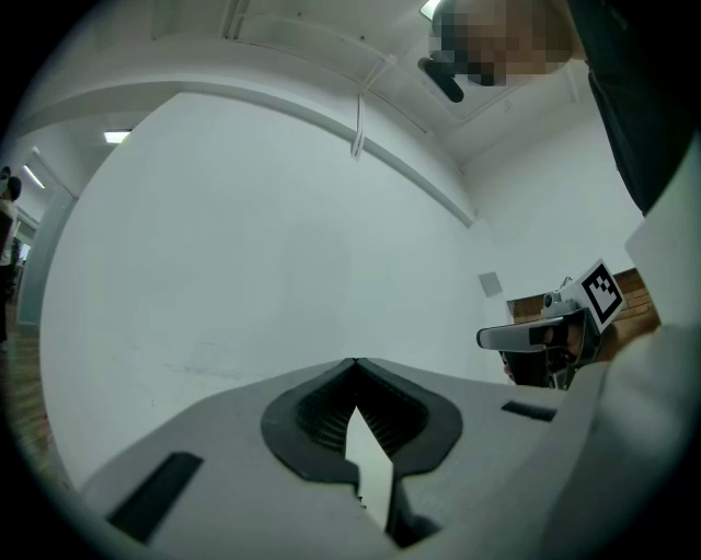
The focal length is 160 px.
> When you look at this picture and think about how far things are from the camera, which would you say is nearer, pixel <399, 228> or pixel <317, 182>?
pixel <317, 182>
> Say how far pixel <317, 182> is from pixel <273, 263>. Report lengths in mm.
362 mm
> What's the depth of pixel <445, 141> in this frame in mm?
1389 mm
> At what distance from the camera does pixel <446, 210> appear in mm?
1110 mm
